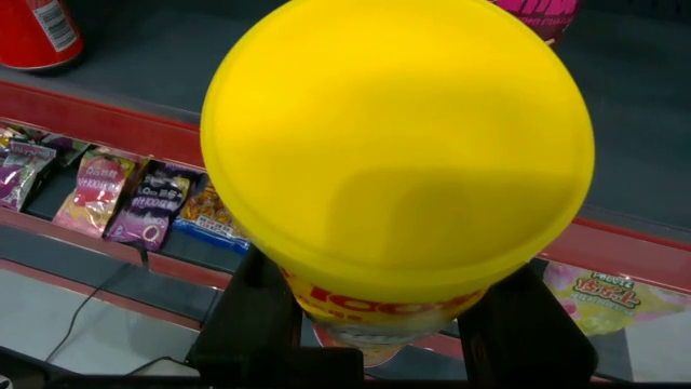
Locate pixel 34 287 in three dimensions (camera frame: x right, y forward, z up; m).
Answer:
(-0.952, 1.105, -0.277)

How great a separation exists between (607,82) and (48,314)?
1422 millimetres

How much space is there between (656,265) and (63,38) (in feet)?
1.60

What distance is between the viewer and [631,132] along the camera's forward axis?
0.29m

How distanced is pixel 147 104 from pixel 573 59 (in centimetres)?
39.7

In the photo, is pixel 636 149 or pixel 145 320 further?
pixel 145 320

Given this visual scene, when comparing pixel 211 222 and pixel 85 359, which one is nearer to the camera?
pixel 211 222

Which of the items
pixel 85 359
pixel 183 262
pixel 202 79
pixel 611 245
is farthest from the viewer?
pixel 85 359

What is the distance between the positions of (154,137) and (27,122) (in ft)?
0.43

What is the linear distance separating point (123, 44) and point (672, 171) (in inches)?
18.95

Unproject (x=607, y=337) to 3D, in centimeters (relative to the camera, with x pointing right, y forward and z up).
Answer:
(45.2, 60.5, -23.7)

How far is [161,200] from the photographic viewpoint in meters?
0.70

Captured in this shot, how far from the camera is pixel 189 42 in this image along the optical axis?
342mm

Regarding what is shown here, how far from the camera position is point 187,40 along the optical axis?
1.128 feet

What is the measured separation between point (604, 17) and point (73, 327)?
139.1 cm

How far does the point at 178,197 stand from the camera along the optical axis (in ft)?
2.30

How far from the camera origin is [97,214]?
2.253 ft

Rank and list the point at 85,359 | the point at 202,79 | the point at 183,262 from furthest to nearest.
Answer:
the point at 85,359, the point at 183,262, the point at 202,79

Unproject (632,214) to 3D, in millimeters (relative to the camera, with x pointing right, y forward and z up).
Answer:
(202, 246, -11)

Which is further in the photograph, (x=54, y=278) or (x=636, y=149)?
(x=54, y=278)

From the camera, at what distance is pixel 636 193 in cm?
25.6

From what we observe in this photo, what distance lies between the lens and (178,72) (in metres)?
0.32

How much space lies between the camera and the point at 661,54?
0.36 meters
